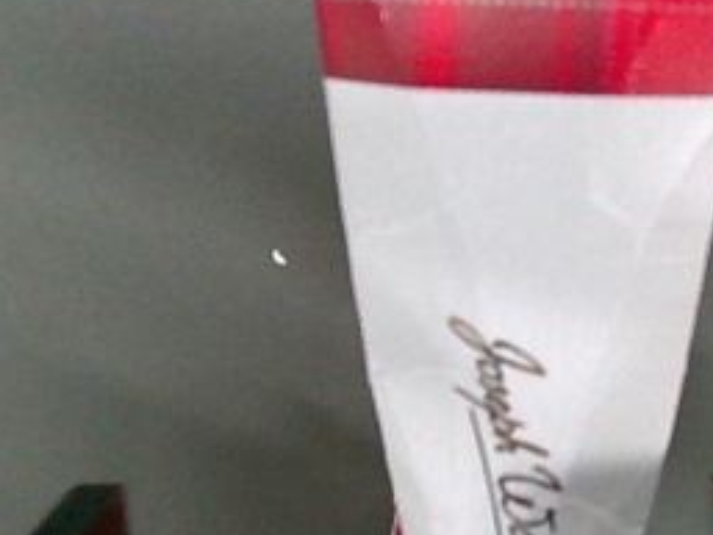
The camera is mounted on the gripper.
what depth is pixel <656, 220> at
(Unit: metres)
Pixel <656, 220> lies at roughly 0.100 metres from the camera.
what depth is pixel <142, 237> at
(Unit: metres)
Pixel <142, 237> lies at roughly 0.232 metres from the camera.
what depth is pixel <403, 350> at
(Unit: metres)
Pixel <403, 350> lies at roughly 0.111 metres from the camera.
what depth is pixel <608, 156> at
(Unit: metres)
Pixel <608, 156> lies at roughly 0.097 metres from the camera.
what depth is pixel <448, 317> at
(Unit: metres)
Pixel <448, 317> lies at roughly 0.107 metres from the camera.
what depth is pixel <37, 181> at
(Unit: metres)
Pixel <37, 181> lies at roughly 0.231 metres from the camera.
